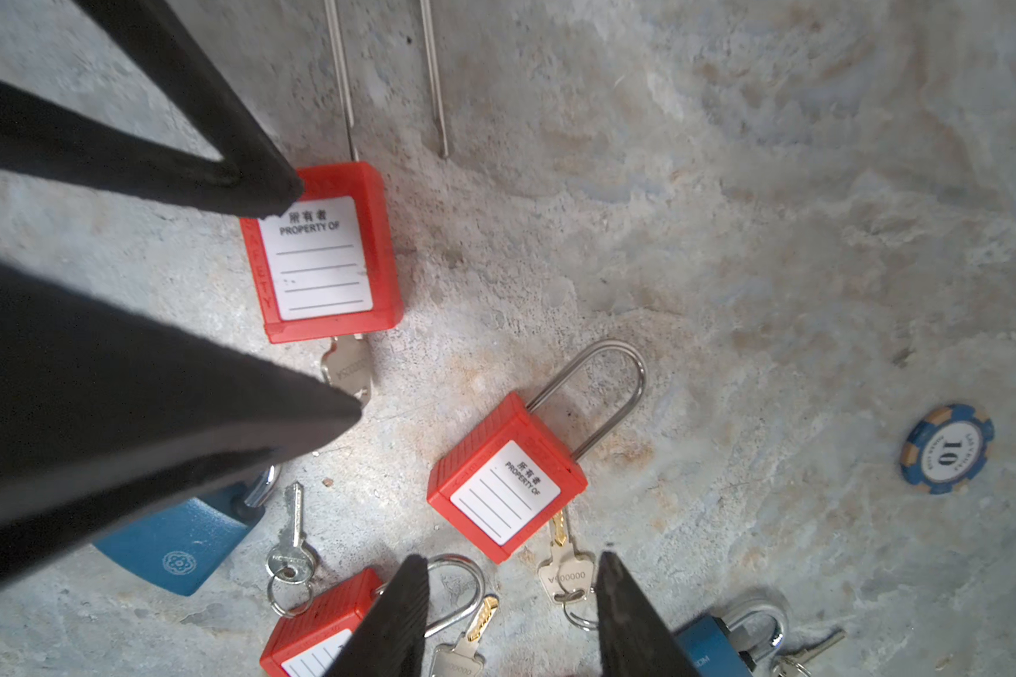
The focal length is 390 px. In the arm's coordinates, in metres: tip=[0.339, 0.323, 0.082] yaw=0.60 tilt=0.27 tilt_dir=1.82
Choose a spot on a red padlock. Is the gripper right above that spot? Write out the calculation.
Red padlock: at (508, 478)
Where the gripper would land: (485, 478)
Error right in the picture ≈ 0.009 m
Error up in the picture ≈ 0.000 m
Picture right, in the arm's axes = (cos(yaw), sin(yaw)) = (cos(0.60), sin(0.60)) = (0.825, 0.565)
Picture up, in the arm's axes = (-sin(yaw), cos(yaw)) = (-0.565, 0.825)
Move = error right × picture right + error up × picture up = 0.009 × (0.825, 0.565) + 0.000 × (-0.565, 0.825) = (0.007, 0.005) m
Target = tip + move = (0.339, 0.323) + (0.007, 0.005) = (0.346, 0.328) m
Length of the move = √(0.007² + 0.005²) = 0.009 m
Lined up (within 0.02 m)? 0.009 < 0.02, so yes
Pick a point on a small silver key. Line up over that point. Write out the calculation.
Small silver key: at (290, 563)
Where the gripper would land: (485, 478)
Error right in the picture ≈ -0.078 m
Error up in the picture ≈ -0.042 m
Picture right, in the arm's axes = (cos(yaw), sin(yaw)) = (cos(0.60), sin(0.60)) = (0.825, 0.565)
Picture up, in the arm's axes = (-sin(yaw), cos(yaw)) = (-0.565, 0.825)
Move = error right × picture right + error up × picture up = -0.078 × (0.825, 0.565) + (-0.042) × (-0.565, 0.825) = (-0.041, -0.079) m
Target = tip + move = (0.339, 0.323) + (-0.041, -0.079) = (0.298, 0.244) m
Length of the move = √((-0.041)² + (-0.079)²) = 0.089 m
Lined up before the move (within 0.02 m)? 0.089 ≥ 0.02, so no
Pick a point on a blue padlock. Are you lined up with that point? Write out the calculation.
Blue padlock: at (173, 546)
Where the gripper would land: (485, 478)
Error right in the picture ≈ -0.109 m
Error up in the picture ≈ -0.021 m
Picture right, in the arm's axes = (cos(yaw), sin(yaw)) = (cos(0.60), sin(0.60)) = (0.825, 0.565)
Picture up, in the arm's axes = (-sin(yaw), cos(yaw)) = (-0.565, 0.825)
Move = error right × picture right + error up × picture up = -0.109 × (0.825, 0.565) + (-0.021) × (-0.565, 0.825) = (-0.078, -0.079) m
Target = tip + move = (0.339, 0.323) + (-0.078, -0.079) = (0.261, 0.244) m
Length of the move = √((-0.078)² + (-0.079)²) = 0.111 m
Lined up (within 0.02 m)? 0.111 ≥ 0.02, so no
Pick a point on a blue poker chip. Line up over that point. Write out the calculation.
Blue poker chip: at (953, 434)
Where the gripper would land: (485, 478)
Error right in the picture ≈ 0.203 m
Error up in the picture ≈ 0.001 m
Picture right, in the arm's axes = (cos(yaw), sin(yaw)) = (cos(0.60), sin(0.60)) = (0.825, 0.565)
Picture up, in the arm's axes = (-sin(yaw), cos(yaw)) = (-0.565, 0.825)
Move = error right × picture right + error up × picture up = 0.203 × (0.825, 0.565) + 0.001 × (-0.565, 0.825) = (0.167, 0.116) m
Target = tip + move = (0.339, 0.323) + (0.167, 0.116) = (0.506, 0.439) m
Length of the move = √(0.167² + 0.116²) = 0.203 m
Lined up before the move (within 0.02 m)? 0.203 ≥ 0.02, so no
